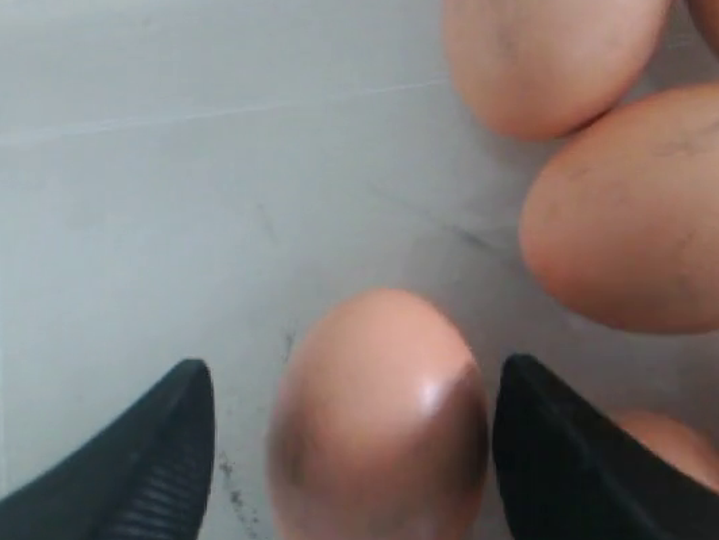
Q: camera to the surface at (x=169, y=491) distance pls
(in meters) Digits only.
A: 0.096
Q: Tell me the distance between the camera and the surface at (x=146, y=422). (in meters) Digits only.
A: 0.093
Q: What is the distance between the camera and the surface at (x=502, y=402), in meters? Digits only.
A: 0.120
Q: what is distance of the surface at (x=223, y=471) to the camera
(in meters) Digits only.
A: 0.180
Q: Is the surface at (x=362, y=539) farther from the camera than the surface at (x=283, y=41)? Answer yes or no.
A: No.
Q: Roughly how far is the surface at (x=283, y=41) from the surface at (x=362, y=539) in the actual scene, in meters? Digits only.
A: 0.129
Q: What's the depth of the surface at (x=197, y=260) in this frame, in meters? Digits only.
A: 0.185
